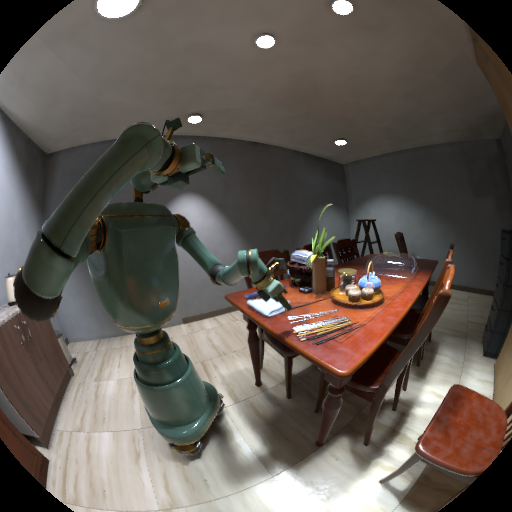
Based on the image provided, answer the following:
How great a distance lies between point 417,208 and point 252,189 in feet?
9.619

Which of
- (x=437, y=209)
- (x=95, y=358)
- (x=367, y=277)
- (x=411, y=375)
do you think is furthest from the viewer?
(x=437, y=209)

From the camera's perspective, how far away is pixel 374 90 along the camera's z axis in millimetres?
1098

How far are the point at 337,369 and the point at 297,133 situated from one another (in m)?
2.837

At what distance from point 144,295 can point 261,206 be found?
92.79 inches

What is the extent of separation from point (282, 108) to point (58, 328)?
148.02 inches

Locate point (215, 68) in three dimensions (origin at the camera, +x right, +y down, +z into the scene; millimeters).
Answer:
(-324, -1501, 957)

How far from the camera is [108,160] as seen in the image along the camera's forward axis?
0.177m

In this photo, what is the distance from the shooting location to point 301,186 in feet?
10.037

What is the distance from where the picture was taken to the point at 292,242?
304.4 centimetres

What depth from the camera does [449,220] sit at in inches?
75.38

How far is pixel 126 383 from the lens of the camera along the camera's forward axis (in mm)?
1081

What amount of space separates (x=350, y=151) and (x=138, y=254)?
372.3cm

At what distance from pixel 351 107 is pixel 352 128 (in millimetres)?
575

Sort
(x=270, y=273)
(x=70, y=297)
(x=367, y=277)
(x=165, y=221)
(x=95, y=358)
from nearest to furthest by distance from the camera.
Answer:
(x=270, y=273), (x=165, y=221), (x=367, y=277), (x=95, y=358), (x=70, y=297)

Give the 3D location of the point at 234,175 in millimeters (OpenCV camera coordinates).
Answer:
(-298, -1115, 2451)

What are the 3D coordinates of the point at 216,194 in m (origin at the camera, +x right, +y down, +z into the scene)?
(-0.517, -0.806, 2.355)

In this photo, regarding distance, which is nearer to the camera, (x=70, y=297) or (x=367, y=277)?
(x=367, y=277)

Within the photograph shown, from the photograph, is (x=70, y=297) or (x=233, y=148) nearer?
(x=70, y=297)

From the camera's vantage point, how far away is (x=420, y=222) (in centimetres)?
242.8

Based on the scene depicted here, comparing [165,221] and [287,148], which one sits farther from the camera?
[287,148]

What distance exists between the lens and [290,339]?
585mm

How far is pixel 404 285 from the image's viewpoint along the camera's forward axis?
0.865m
